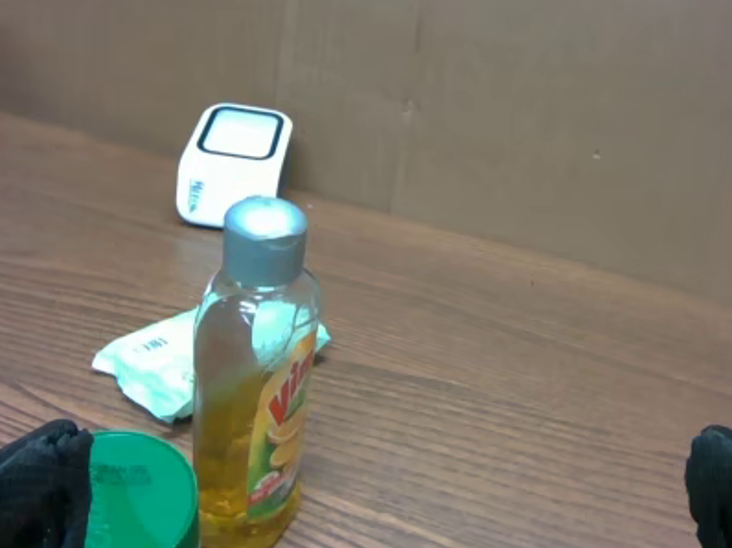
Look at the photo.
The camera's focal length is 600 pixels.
Euclidean distance, fingertips → the green-lidded jar at [144, 523]?
Answer:
13.8 centimeters
Euclidean distance, fingertips → the bottle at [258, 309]?
Answer:
14.0 centimeters
